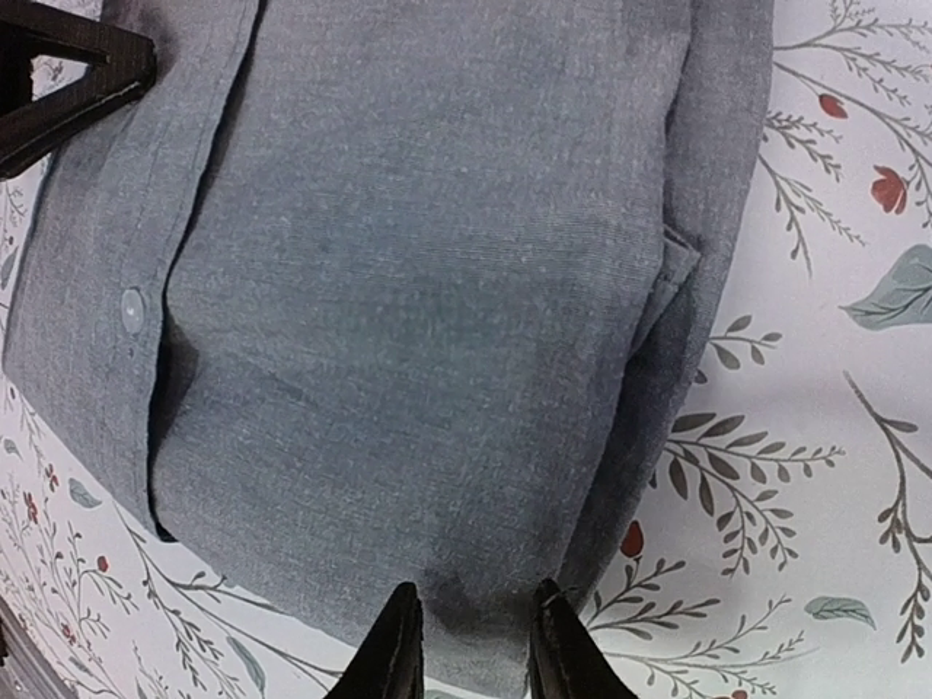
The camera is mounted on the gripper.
Operator: How do I reposition the tool tip sideways and up or down so it's aimed at the shirt at (437,291), in millimetres?
Robot: The offset is 7mm left and 57mm up.
